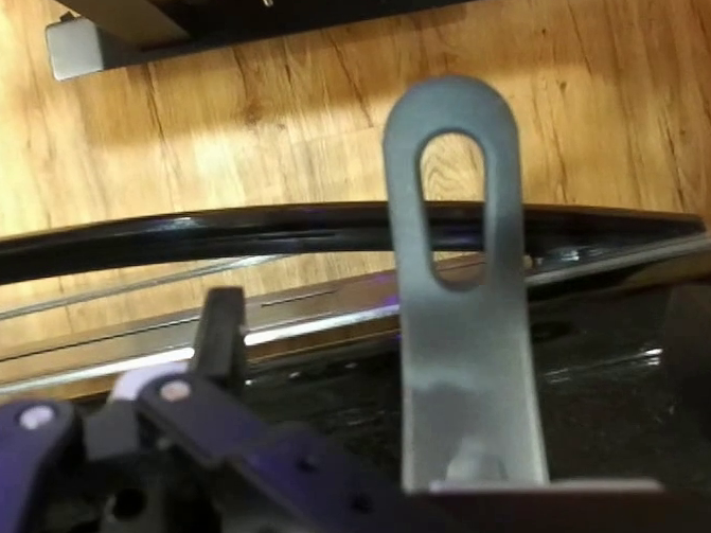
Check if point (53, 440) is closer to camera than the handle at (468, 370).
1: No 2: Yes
2
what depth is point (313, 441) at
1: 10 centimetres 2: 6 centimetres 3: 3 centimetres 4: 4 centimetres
1
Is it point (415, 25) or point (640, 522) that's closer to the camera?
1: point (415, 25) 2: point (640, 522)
2
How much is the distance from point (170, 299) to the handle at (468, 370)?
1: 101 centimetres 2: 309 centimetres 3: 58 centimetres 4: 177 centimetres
1
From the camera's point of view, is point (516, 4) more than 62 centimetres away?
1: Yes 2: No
1
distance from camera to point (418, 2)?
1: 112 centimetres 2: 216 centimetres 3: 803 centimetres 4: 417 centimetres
1
